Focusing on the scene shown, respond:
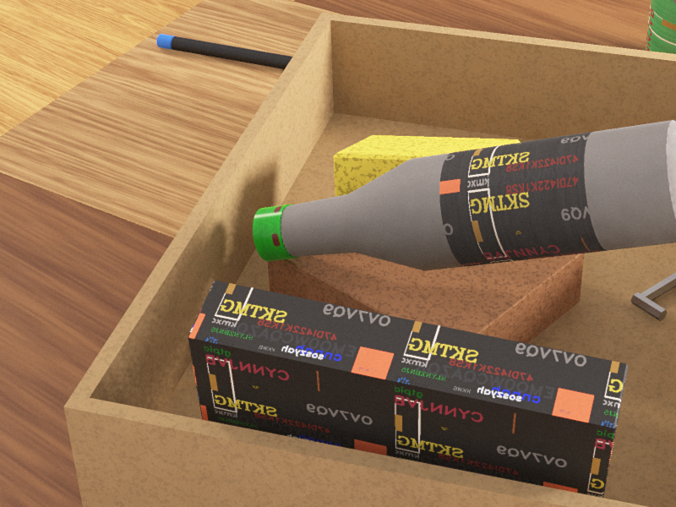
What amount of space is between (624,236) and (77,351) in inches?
12.33

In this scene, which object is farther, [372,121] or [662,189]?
[372,121]

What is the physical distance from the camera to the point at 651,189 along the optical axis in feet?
2.228

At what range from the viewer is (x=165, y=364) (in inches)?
29.69

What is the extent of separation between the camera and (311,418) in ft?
2.120

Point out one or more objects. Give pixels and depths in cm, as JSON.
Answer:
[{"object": "box", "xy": [406, 389], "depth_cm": 60.9}]

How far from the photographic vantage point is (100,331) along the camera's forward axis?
820 millimetres

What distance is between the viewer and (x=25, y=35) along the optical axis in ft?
8.367

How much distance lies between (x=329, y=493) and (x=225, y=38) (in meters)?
0.535

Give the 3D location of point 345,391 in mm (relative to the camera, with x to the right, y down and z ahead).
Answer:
(3, 60, 623)

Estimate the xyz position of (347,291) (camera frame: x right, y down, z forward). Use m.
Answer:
(0.005, 0.021, 0.779)

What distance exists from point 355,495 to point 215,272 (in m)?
0.212

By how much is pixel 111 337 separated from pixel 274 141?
221 millimetres

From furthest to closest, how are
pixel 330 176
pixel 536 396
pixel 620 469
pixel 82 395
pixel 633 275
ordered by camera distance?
pixel 330 176 → pixel 633 275 → pixel 620 469 → pixel 82 395 → pixel 536 396

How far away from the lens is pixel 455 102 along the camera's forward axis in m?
0.965

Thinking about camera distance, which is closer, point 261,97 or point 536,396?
point 536,396

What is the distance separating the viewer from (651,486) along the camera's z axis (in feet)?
2.325

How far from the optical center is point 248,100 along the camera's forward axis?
102.1 centimetres
